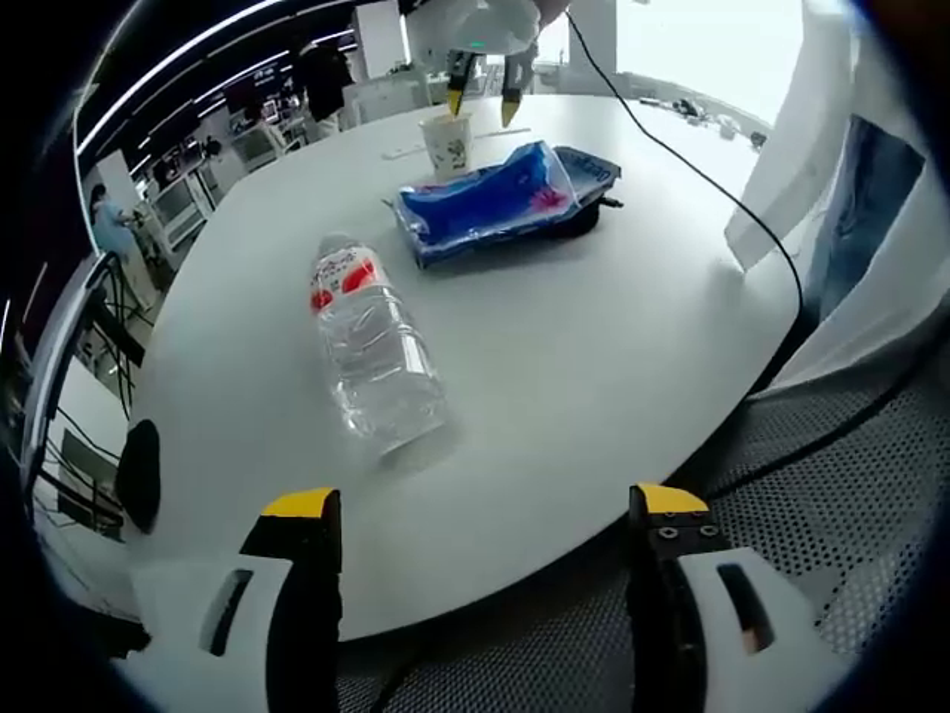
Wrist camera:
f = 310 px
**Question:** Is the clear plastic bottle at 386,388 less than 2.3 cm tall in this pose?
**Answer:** No.

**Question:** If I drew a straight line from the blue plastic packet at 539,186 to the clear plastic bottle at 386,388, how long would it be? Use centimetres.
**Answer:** 20.0 cm.

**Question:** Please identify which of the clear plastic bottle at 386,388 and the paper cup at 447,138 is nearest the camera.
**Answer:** The clear plastic bottle.

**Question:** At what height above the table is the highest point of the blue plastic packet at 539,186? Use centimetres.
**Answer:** 6.8 cm.

